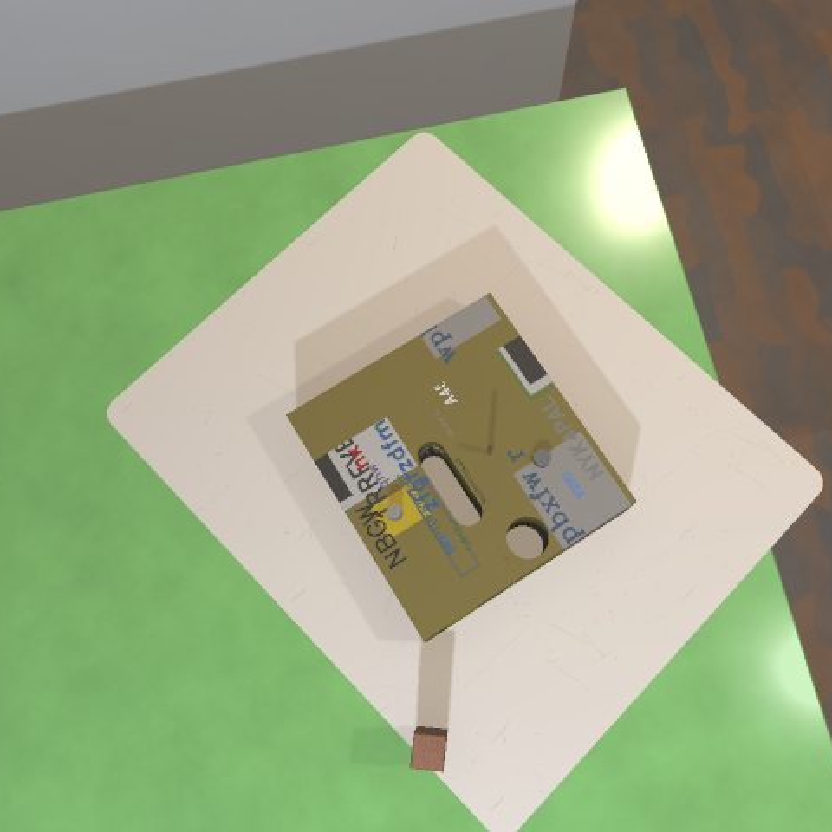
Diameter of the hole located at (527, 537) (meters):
0.03
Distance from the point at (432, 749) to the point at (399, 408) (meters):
0.25
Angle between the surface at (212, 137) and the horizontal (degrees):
90
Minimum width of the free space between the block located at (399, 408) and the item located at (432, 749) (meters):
0.06
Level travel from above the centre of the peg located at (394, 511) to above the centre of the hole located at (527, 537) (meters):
0.10
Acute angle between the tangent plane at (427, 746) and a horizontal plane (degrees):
0
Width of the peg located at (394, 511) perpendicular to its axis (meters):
0.01
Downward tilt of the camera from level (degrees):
74
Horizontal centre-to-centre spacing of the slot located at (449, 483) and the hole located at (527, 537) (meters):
0.07
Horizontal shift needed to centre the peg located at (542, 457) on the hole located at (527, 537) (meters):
0.06
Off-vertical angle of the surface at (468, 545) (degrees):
90
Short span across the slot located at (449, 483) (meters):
0.02
